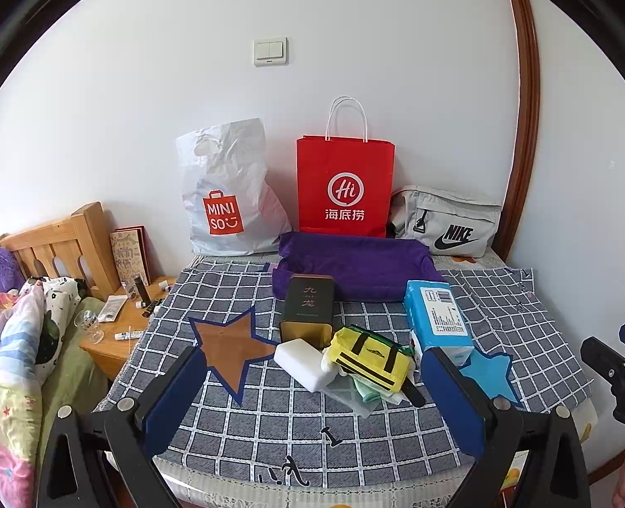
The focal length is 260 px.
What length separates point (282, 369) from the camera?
356 mm

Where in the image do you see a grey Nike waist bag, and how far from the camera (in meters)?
[448, 226], 0.613 meters

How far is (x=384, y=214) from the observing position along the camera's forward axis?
629 mm

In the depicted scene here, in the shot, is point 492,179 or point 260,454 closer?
point 260,454

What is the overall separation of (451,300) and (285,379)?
31.4 centimetres

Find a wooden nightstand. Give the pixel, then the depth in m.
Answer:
(117, 327), 0.602 m

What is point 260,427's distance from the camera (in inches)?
10.67

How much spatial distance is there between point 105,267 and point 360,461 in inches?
38.42

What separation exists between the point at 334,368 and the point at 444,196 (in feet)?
1.748

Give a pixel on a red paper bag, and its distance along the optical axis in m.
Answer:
(345, 186), 0.595 m

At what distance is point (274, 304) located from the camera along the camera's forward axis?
1.553 feet

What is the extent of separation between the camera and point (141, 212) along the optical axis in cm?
73.9

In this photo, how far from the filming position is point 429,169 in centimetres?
68.4

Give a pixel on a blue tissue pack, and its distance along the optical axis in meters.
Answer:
[437,319], 0.368 meters

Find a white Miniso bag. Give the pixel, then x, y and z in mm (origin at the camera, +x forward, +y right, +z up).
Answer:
(227, 194), at (511, -179, 128)

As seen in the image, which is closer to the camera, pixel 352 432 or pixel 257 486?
pixel 257 486

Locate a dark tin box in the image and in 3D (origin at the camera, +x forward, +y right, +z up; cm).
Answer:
(308,305), at (38.9, -0.6, -7.9)

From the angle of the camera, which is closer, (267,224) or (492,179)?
(267,224)

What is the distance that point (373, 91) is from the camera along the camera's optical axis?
0.579 m

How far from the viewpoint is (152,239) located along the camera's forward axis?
791 millimetres

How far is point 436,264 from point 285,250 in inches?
15.30

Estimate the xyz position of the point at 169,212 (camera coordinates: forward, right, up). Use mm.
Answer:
(744, -470, 144)

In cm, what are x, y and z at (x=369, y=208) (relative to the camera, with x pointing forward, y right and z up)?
(62.1, 14.2, 11.4)
